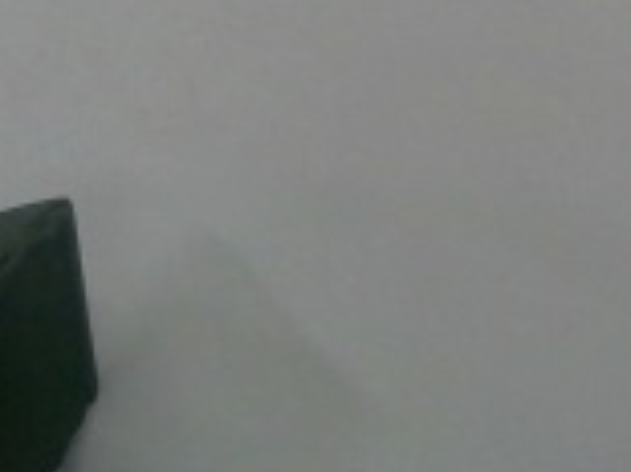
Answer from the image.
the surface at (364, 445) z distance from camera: 9.4 centimeters
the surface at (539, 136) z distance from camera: 10.6 centimeters
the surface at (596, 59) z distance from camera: 10.9 centimeters
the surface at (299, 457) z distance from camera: 9.5 centimeters
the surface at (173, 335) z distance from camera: 10.1 centimeters
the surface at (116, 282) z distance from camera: 10.5 centimeters
